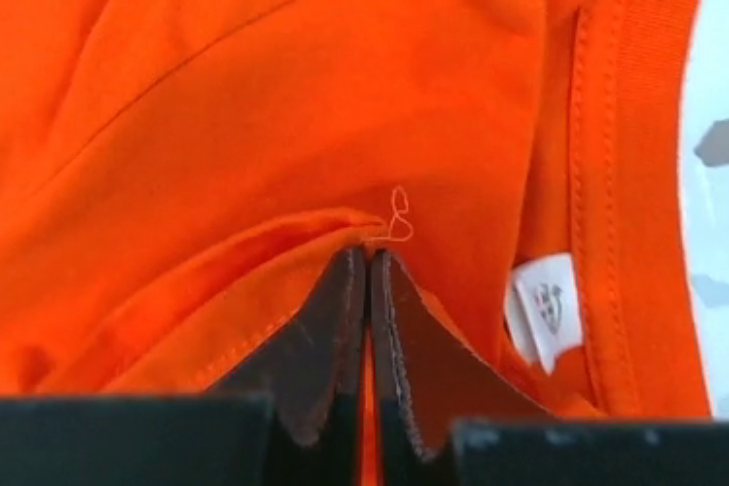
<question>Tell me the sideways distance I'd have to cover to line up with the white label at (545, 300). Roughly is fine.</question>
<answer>From here, 4 centimetres to the right.</answer>
